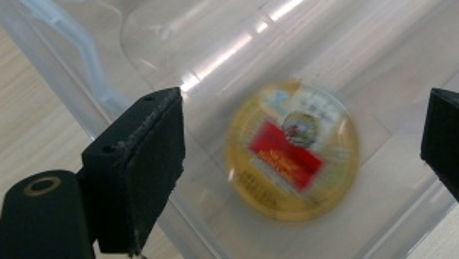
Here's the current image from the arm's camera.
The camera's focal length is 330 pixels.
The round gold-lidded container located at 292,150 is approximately 7.2 centimetres in width.
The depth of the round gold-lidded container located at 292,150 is 17.7 centimetres.
